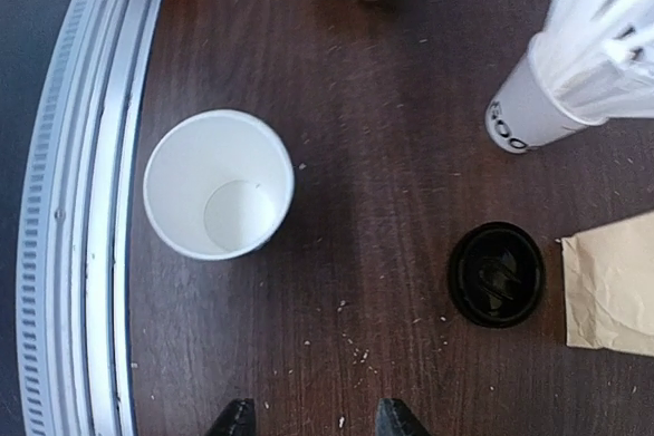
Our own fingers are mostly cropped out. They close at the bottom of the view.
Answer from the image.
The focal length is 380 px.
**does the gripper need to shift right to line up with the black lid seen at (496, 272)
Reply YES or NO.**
YES

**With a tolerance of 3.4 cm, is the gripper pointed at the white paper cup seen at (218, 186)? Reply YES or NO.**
NO

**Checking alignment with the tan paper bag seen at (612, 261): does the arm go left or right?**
right

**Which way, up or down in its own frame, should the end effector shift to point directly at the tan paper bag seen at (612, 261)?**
down

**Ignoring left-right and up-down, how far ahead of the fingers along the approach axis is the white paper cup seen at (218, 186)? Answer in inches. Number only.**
9.1

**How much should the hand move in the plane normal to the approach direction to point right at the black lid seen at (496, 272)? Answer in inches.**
6.3 to the right, 3.1 down

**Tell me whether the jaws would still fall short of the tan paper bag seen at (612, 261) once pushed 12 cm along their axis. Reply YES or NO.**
YES

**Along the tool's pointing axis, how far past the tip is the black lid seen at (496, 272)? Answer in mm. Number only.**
193

